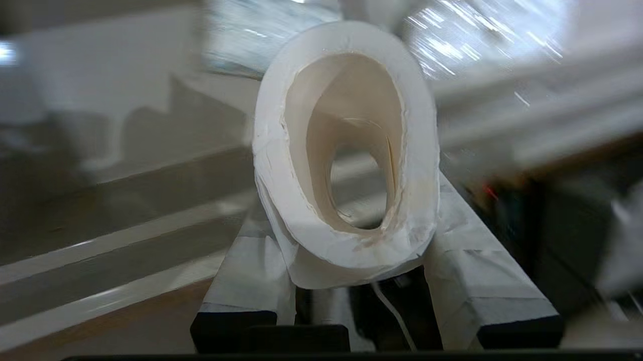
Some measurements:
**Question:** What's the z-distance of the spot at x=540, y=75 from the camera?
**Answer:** Around 513 millimeters

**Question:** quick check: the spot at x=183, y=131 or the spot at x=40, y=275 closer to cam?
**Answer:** The spot at x=40, y=275

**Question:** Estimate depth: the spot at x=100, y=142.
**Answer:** Around 397 millimeters

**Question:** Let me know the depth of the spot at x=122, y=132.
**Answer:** Around 399 millimeters

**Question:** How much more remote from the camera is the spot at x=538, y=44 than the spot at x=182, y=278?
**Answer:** Around 249 millimeters

